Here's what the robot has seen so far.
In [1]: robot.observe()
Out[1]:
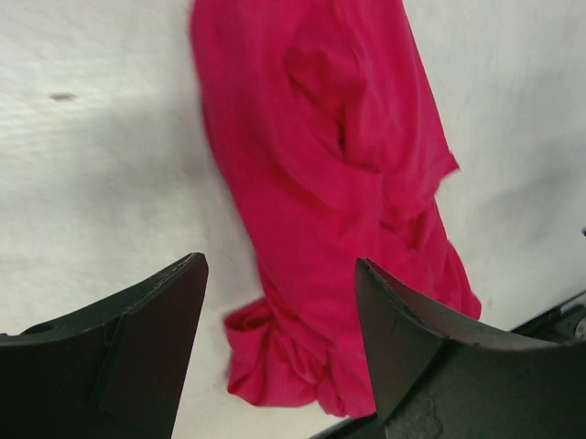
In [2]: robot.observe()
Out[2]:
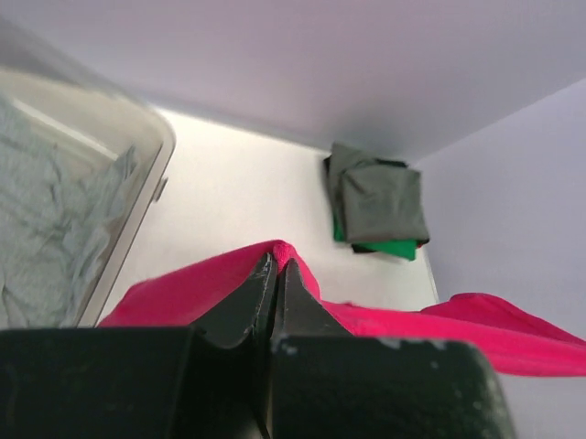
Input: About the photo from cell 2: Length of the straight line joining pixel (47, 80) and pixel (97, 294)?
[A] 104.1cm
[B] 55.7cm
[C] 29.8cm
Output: C
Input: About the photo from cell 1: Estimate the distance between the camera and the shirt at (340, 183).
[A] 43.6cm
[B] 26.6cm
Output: B
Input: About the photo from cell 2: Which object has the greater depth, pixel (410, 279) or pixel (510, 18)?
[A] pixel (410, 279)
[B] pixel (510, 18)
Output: A
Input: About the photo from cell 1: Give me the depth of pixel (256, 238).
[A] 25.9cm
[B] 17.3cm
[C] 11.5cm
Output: A
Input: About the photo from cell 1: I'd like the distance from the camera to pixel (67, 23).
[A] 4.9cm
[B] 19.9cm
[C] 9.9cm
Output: B
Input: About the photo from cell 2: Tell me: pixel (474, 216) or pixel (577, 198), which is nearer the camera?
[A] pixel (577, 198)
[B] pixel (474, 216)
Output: A
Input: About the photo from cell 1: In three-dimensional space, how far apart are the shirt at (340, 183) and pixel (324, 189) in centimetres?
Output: 1.5cm.
